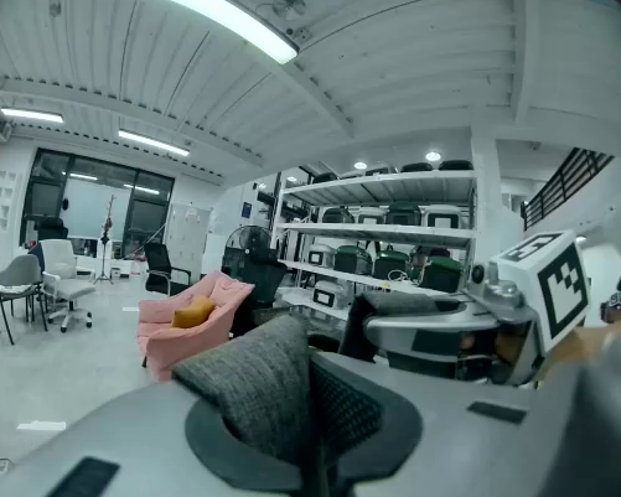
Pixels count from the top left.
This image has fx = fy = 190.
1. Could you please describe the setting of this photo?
It is a large indoor room that looks like a workshop or lab, with white walls, chairs and storage shelves.
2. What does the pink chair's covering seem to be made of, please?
It seems to be made of soft, padded fabric.
3. How far do you reckon the pink armchair seen at (193, 311) is from point (394, 193), in cm? No need to be exact.
201 centimetres
4. how far away is the pink armchair seen at (193, 311) from the camera in this shot
Report lengths in cm. No need to be exact.
102 centimetres
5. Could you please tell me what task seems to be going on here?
No clear task can be made out, as the gripper does not appear to be holding anything distinct.
